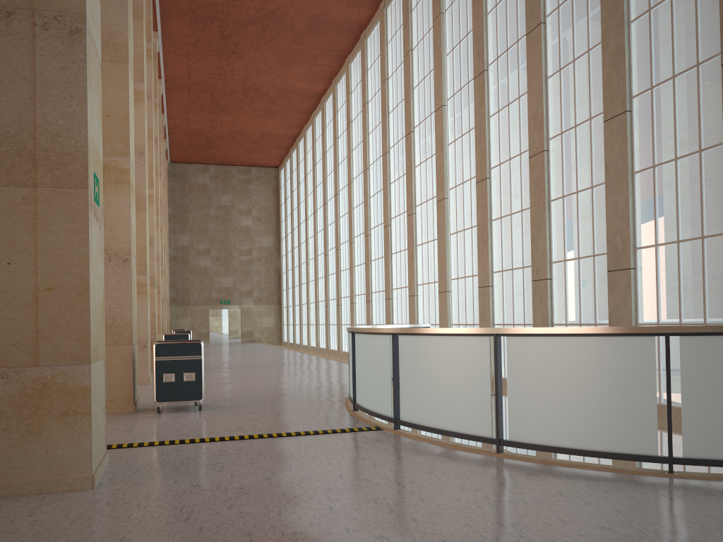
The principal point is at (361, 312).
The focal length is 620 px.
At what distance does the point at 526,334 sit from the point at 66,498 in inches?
234

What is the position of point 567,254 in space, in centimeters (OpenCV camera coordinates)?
(537, -150, 1631)

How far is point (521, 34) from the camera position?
60.1 ft

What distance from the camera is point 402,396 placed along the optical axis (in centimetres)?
1051

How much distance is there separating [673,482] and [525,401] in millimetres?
2028

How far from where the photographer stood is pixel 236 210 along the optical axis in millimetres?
61094

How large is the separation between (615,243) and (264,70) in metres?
29.8

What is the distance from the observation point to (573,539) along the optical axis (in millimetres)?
5329

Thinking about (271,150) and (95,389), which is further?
(271,150)

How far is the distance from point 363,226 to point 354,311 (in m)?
4.96

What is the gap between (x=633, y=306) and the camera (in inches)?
543

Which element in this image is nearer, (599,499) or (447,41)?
(599,499)

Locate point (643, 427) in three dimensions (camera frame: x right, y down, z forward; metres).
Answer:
(3.41, 1.40, 7.56)

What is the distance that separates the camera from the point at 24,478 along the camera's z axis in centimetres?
711

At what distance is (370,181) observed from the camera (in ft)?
108

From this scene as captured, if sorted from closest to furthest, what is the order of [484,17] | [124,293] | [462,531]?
[462,531] → [124,293] → [484,17]

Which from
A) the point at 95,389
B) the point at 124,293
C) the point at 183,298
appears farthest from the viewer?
the point at 183,298

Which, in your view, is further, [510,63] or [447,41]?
[447,41]

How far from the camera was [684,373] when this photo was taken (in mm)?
7377

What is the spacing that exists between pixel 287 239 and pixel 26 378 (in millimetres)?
51742

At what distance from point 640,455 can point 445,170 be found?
17.4 metres

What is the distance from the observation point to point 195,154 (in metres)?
56.9

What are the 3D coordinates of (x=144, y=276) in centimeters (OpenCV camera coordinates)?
(-695, -114, 2000)
